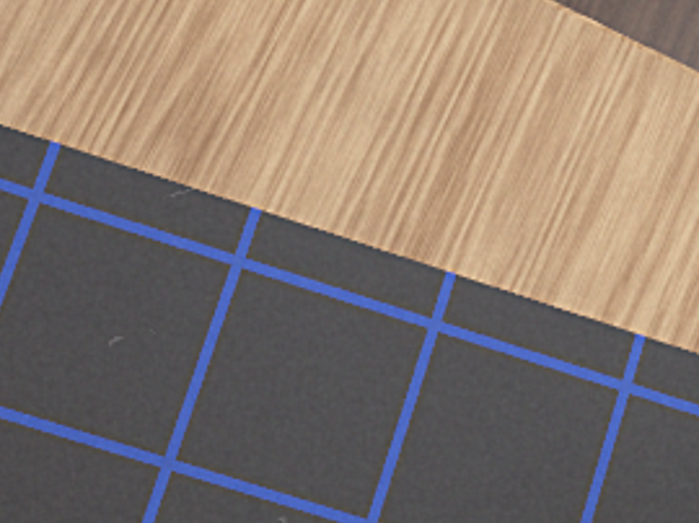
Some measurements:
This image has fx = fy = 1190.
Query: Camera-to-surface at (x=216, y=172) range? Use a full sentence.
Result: The surface at (x=216, y=172) sits 9.7 inches from the camera.
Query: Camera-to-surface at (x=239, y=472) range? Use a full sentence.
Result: The surface at (x=239, y=472) sits 9.5 inches from the camera.
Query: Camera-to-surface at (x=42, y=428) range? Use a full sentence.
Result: The surface at (x=42, y=428) sits 9.5 inches from the camera.
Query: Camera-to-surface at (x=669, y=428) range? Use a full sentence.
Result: The surface at (x=669, y=428) sits 9.7 inches from the camera.
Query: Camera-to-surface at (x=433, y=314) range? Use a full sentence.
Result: The surface at (x=433, y=314) sits 9.6 inches from the camera.
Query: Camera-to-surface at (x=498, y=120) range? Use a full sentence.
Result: The surface at (x=498, y=120) sits 9.8 inches from the camera.
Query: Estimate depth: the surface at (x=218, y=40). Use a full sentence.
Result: The photo places the surface at (x=218, y=40) at a depth of 9.7 inches.
